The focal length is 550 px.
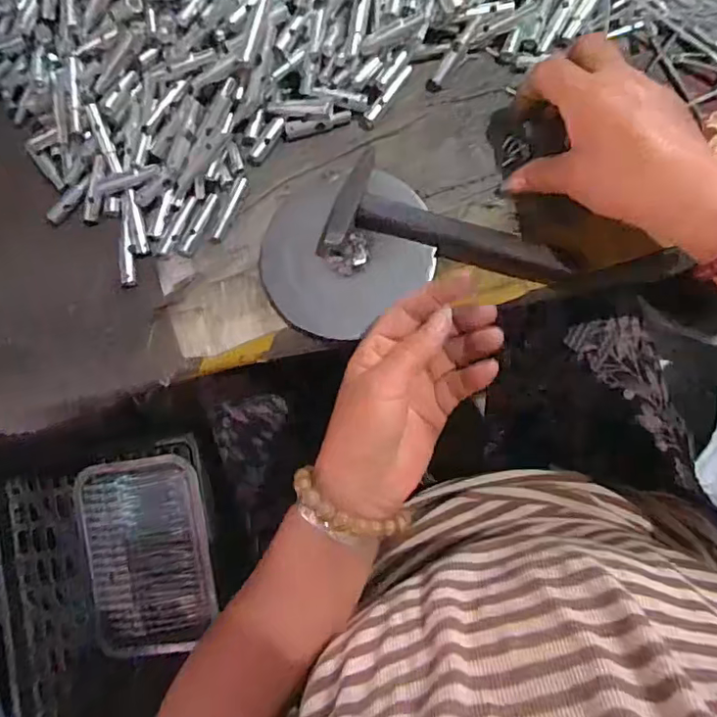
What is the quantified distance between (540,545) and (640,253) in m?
0.21

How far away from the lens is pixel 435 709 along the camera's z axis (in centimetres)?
26.8

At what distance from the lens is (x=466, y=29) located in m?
0.40

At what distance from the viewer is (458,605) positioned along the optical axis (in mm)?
328

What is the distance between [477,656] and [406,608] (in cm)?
6.3

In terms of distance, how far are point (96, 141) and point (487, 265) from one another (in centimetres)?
31.6

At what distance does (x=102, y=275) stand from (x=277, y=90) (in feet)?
0.66

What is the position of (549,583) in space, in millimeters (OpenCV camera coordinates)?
(110, 129, 318)

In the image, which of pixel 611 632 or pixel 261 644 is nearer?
pixel 611 632

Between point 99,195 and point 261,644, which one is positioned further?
point 99,195

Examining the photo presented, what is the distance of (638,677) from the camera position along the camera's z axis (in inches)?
9.99

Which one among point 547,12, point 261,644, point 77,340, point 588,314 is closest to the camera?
point 261,644

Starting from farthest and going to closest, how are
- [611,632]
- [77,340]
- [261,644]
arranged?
[77,340], [261,644], [611,632]

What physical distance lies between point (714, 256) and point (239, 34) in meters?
0.34

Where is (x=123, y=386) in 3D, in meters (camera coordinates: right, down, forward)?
(-0.185, 0.022, 0.438)

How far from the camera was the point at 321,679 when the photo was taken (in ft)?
1.09

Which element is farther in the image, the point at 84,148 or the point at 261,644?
the point at 84,148

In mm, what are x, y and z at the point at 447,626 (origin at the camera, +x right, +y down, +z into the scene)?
(51, 153, 316)

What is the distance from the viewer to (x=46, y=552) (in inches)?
32.23

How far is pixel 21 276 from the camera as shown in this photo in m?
0.46

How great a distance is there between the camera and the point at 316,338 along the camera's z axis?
41.6 centimetres

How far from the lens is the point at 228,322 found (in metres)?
0.43

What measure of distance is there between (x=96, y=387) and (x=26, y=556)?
1.788 ft
